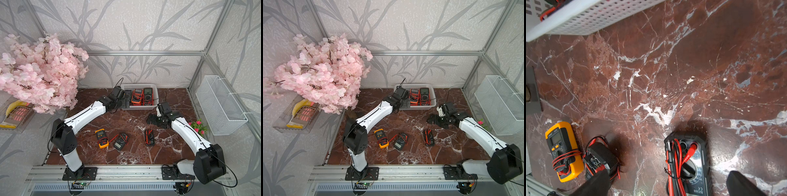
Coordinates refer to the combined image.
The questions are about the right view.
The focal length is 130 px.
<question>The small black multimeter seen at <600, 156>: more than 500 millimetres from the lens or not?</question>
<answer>no</answer>
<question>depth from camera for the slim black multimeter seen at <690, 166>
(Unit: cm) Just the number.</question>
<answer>18.6</answer>
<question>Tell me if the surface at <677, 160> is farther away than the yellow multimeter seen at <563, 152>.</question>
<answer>no</answer>
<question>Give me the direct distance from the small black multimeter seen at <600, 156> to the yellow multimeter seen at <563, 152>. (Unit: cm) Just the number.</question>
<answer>16.1</answer>
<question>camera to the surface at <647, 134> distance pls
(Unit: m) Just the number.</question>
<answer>0.253</answer>
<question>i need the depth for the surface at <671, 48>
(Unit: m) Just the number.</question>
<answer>0.213</answer>
